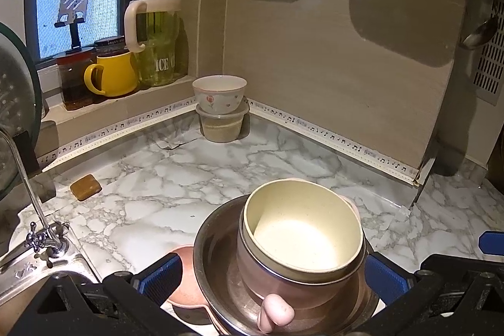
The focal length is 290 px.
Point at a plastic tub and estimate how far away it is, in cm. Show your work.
Position in the image: (220, 128)
Edge pixels: (200, 124), (242, 120)
Apparent size = √((242 − 200)² + (124 − 120)²) = 42 px
Real size ≈ 9.1 cm
Depth = focal length × real size ÷ apparent size = 290 × 9.1 ÷ 42 = 62.8 cm
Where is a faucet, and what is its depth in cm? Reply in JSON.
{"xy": [45, 238], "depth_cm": 32.0}
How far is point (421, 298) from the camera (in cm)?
7.6
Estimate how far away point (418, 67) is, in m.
0.379
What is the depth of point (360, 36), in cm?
41.4
